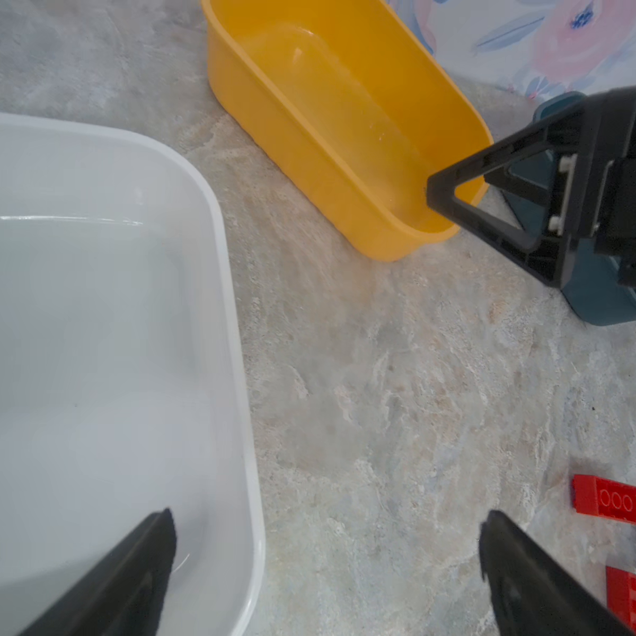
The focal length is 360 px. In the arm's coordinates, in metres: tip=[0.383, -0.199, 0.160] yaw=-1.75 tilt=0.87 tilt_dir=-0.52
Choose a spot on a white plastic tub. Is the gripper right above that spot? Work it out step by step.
White plastic tub: at (36, 389)
Where the gripper would land: (258, 501)
Offset right in the picture ≈ -0.112 m
Offset up in the picture ≈ 0.051 m
Picture right, in the arm's axes = (cos(yaw), sin(yaw)) = (cos(-1.75), sin(-1.75)) = (-0.178, -0.984)
Picture up, in the arm's axes = (-sin(yaw), cos(yaw)) = (0.984, -0.178)
Move = offset right * picture right + offset up * picture up = -0.112 * (-0.178, -0.984) + 0.051 * (0.984, -0.178) = (0.070, 0.101) m
Goal = tip + move = (0.383, -0.199) + (0.070, 0.101) = (0.453, -0.098) m
Length of the move = sqrt(0.070^2 + 0.101^2) = 0.123 m
Lined up (within 0.02 m)? 0.123 >= 0.02, so no
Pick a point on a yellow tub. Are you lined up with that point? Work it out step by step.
Yellow tub: at (322, 76)
Where the gripper would land: (258, 501)
Offset right in the picture ≈ 0.053 m
Offset up in the picture ≈ 0.345 m
Picture right, in the arm's axes = (cos(yaw), sin(yaw)) = (cos(-1.75), sin(-1.75)) = (-0.178, -0.984)
Picture up, in the arm's axes = (-sin(yaw), cos(yaw)) = (0.984, -0.178)
Move = offset right * picture right + offset up * picture up = 0.053 * (-0.178, -0.984) + 0.345 * (0.984, -0.178) = (0.330, -0.114) m
Goal = tip + move = (0.383, -0.199) + (0.330, -0.114) = (0.713, -0.313) m
Length of the move = sqrt(0.330^2 + (-0.114)^2) = 0.349 m
Lined up (within 0.02 m)? 0.349 >= 0.02, so no
